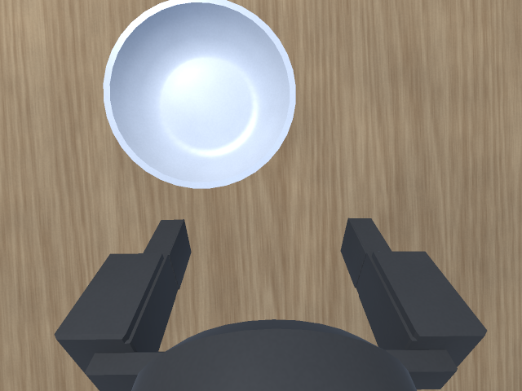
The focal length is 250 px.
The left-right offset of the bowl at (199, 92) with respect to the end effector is 0.035 meters to the left.
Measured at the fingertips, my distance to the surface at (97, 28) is 0.141 meters.
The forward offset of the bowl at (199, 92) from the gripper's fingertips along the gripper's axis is 0.043 meters.
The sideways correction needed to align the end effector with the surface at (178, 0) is 0.041 meters to the left.
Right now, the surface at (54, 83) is 0.138 meters from the gripper tips.
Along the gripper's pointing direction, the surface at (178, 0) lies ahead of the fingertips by 0.050 meters.
